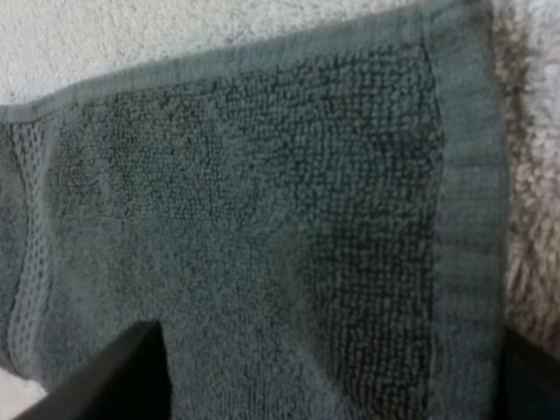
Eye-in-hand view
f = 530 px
[request] Compute the depth of the flat cloth near (263, 219) in camera coordinates.
A. 0.24m
B. 0.14m
[reply] B
[request] which is nearer, point (184, 35) or point (428, 119)
A. point (184, 35)
B. point (428, 119)
[reply] B
[request] Distance of point (132, 233) from the lens?
A. 0.18m
B. 0.08m
C. 0.04m
[reply] A
[request] What's the camera's distance to point (418, 280)?
A. 0.35m
B. 0.11m
C. 0.06m
D. 0.19m
[reply] B
[request] Where along the depth axis is point (278, 360), counting from the camera?
A. 0.24m
B. 0.05m
C. 0.08m
D. 0.14m
[reply] D
[request] Work out how far the flat cloth near (263, 219) is from point (184, 35).
A. 0.04m
B. 0.07m
[reply] B
[request] What depth would a depth sensor at the camera report for point (345, 379)?
A. 0.13m
B. 0.20m
C. 0.32m
[reply] A
